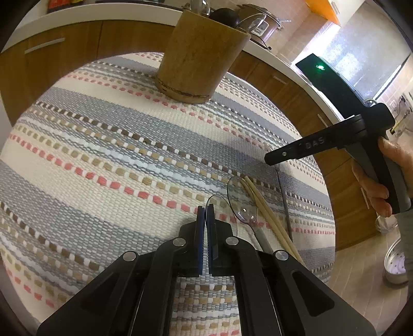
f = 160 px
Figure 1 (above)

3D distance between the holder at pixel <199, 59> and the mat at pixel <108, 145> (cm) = 13.8
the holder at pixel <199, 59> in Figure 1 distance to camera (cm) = 15.4
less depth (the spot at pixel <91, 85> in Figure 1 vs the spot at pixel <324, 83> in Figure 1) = spot at pixel <324, 83> in Figure 1
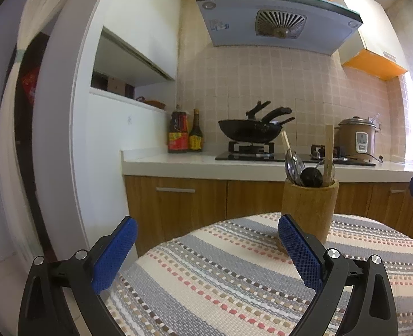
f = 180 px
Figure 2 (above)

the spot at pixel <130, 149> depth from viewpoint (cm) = 68.2
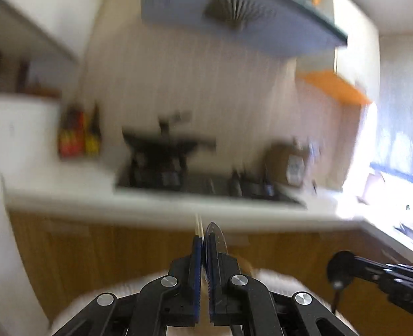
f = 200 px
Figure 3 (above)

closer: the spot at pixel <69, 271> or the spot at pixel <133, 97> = spot at pixel <69, 271>
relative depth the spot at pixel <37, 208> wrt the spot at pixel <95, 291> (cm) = -11.2
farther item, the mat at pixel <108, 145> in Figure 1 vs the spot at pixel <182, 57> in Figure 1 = spot at pixel <182, 57> in Figure 1
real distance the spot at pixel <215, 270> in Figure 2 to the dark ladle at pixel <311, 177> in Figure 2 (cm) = 20.2
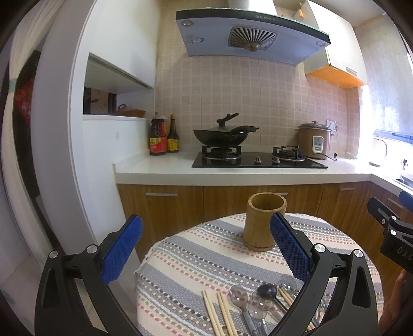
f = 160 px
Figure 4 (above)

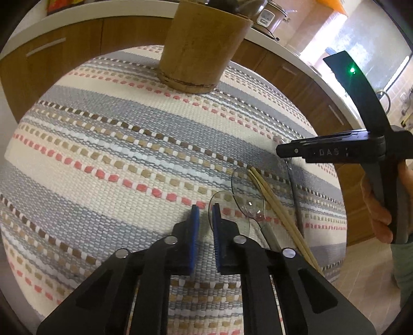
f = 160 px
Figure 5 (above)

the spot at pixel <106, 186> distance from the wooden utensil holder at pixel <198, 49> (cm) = 17.0
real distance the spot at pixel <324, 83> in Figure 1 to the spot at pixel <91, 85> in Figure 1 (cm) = 26.8
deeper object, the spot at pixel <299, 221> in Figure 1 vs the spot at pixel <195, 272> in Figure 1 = spot at pixel <299, 221> in Figure 1
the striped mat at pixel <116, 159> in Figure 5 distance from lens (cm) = 12.4
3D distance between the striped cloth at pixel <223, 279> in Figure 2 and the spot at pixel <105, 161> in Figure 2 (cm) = 52.3
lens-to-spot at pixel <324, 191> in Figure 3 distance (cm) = 120.4
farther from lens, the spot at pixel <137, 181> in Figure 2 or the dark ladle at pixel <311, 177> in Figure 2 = spot at pixel <137, 181> in Figure 2
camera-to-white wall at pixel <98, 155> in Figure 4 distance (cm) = 51.5
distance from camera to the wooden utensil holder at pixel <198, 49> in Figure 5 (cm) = 14.1
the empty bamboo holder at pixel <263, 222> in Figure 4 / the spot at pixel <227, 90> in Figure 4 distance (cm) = 103.5
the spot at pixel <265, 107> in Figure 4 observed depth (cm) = 109.1
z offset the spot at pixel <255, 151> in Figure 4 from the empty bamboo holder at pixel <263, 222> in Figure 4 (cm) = 85.3
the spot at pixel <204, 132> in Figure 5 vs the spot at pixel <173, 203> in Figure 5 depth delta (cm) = 4.9
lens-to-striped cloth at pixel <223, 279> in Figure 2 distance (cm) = 21.2
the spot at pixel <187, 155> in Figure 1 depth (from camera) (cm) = 16.8
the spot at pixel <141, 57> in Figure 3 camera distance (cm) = 91.5
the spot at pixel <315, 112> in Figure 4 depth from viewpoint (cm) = 106.8
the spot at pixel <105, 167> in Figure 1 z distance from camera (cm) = 12.2
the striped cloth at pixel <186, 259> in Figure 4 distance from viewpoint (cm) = 33.9
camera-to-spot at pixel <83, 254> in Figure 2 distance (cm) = 6.2
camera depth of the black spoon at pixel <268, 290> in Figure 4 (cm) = 23.4
